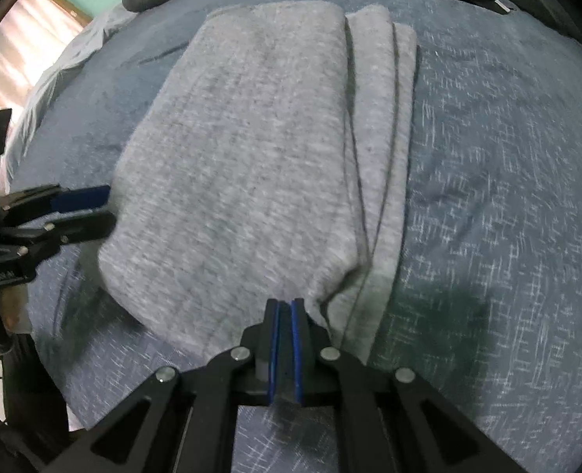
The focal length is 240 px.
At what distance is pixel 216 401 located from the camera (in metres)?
0.054

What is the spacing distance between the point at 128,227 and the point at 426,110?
0.748 ft

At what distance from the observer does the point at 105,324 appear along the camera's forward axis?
160mm

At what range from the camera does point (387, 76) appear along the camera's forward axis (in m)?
0.141

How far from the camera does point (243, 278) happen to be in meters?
0.130

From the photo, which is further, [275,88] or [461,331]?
[275,88]

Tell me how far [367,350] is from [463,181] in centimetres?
12.2

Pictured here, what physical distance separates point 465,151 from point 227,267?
176 millimetres

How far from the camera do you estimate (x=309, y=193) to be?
131 millimetres

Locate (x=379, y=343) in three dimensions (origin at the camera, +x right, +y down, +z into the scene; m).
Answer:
(0.049, 0.058, 0.117)

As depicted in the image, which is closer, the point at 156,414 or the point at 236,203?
the point at 156,414

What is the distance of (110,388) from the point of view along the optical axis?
0.450ft

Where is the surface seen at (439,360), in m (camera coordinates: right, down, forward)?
(0.086, 0.069, 0.105)

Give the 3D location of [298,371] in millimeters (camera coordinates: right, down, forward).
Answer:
(3, 45, 71)

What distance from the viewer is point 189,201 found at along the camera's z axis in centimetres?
13.7

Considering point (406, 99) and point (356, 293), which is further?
point (406, 99)

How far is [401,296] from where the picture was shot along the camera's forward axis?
0.123m

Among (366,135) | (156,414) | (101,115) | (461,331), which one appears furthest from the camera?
(101,115)

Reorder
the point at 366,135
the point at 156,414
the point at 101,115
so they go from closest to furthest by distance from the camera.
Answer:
the point at 156,414 < the point at 366,135 < the point at 101,115

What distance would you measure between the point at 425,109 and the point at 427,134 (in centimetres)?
2.5

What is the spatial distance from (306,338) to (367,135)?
0.121m

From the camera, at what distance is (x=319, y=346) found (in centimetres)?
8.3

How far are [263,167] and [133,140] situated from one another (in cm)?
11.6
